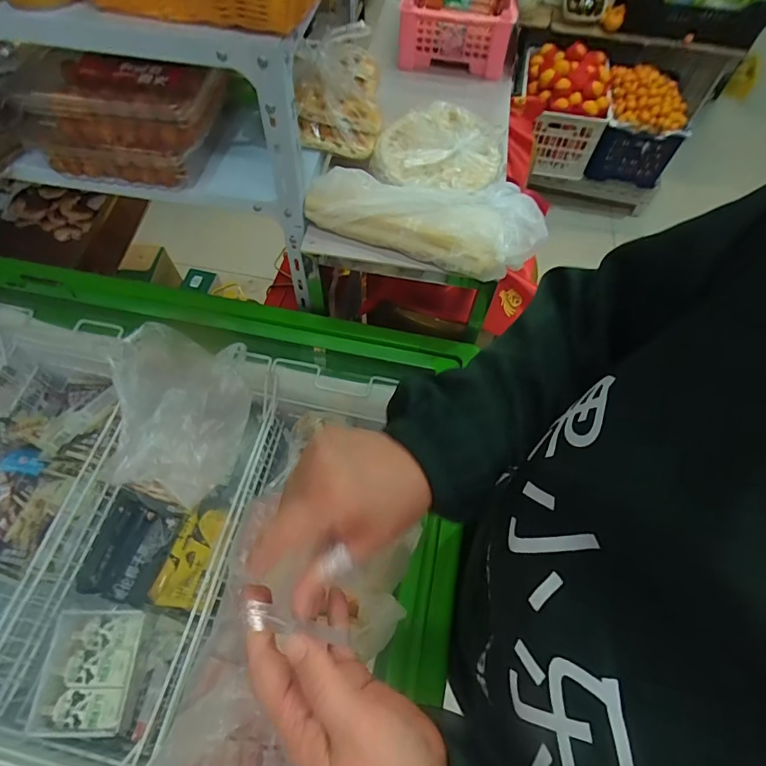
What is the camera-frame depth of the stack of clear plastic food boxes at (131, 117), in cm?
60.0
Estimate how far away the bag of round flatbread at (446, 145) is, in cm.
69.2
